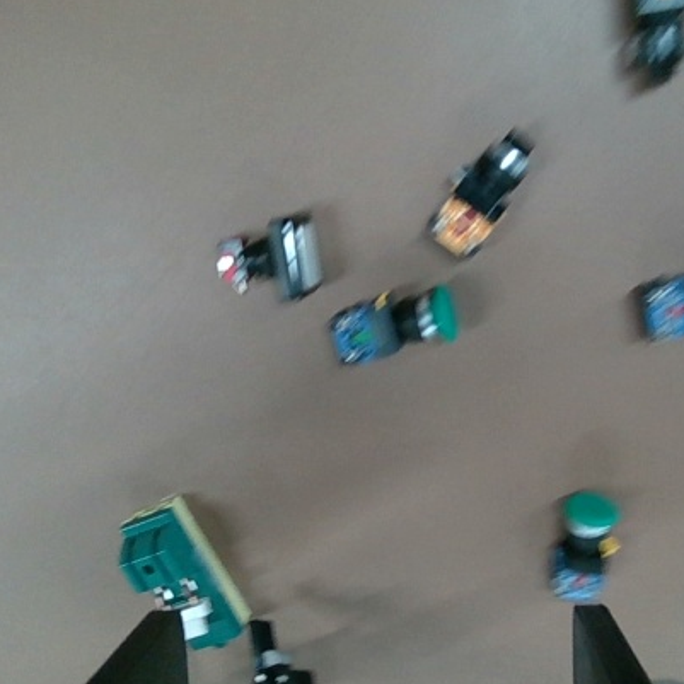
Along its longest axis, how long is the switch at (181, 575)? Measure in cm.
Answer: Approximately 12.2 cm.
